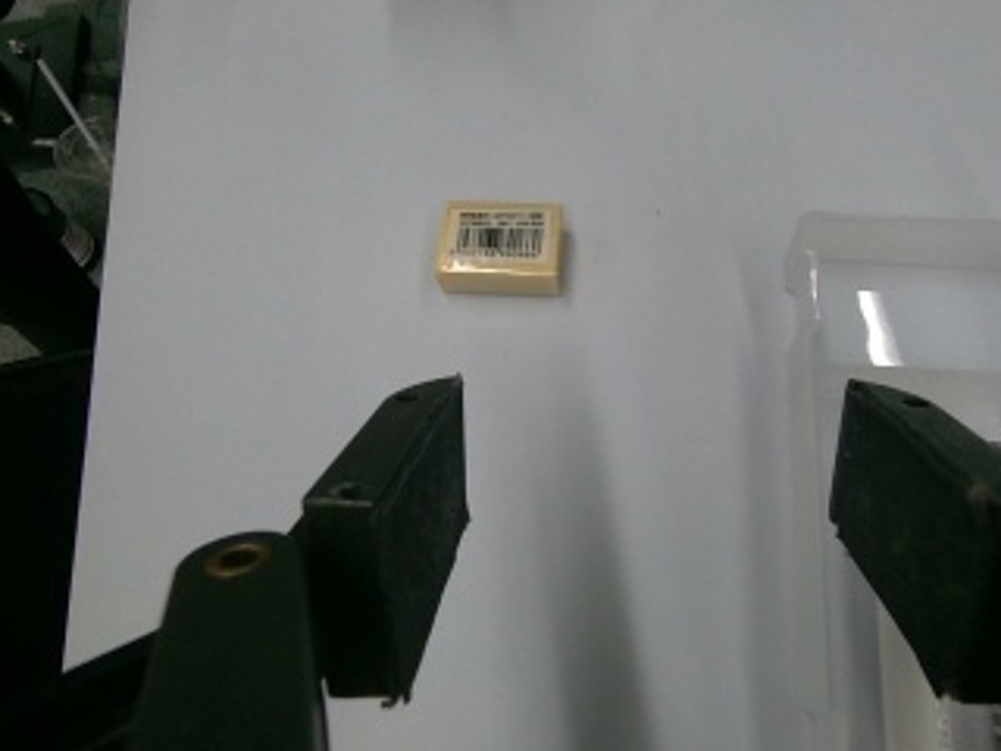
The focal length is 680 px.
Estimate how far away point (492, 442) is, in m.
0.173
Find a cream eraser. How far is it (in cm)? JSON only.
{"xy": [498, 239], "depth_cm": 18.0}
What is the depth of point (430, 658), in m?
0.155
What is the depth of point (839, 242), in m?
0.186
